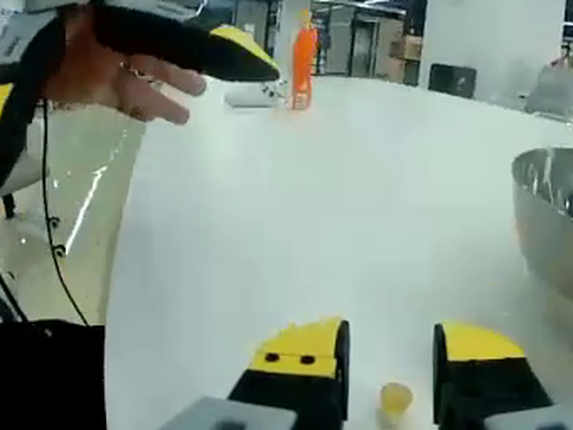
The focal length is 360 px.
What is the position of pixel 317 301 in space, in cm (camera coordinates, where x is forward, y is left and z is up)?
(20.9, -1.7, -5.1)

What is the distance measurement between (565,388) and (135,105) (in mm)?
330

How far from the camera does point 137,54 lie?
0.677 feet

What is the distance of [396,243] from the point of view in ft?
0.875

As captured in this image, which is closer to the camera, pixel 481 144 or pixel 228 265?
pixel 228 265

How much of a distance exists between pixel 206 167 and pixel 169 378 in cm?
30.4

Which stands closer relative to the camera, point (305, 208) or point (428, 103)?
point (305, 208)

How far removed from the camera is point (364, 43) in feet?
17.246

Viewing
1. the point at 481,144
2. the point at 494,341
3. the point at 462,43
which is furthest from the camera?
the point at 462,43

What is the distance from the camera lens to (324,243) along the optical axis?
27.1 cm

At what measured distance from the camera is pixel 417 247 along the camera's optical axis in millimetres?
262

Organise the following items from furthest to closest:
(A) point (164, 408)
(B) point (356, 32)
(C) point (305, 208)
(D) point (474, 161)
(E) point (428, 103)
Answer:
(B) point (356, 32), (E) point (428, 103), (D) point (474, 161), (C) point (305, 208), (A) point (164, 408)

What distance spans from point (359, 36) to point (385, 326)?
19.650 feet

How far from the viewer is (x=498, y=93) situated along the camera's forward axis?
96.01 inches

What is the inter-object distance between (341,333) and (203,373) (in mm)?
93

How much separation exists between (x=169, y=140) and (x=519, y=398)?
1.835 feet

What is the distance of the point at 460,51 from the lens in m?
2.695

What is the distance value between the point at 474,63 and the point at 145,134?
117.63 inches

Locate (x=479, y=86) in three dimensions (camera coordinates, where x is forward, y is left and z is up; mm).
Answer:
(2586, -1637, 1094)

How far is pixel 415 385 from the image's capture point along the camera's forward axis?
0.146 metres

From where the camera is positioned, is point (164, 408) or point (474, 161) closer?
point (164, 408)

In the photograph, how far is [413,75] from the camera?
11.755ft

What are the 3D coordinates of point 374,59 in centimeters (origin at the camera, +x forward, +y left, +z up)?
(522.7, -136.1, 250.5)
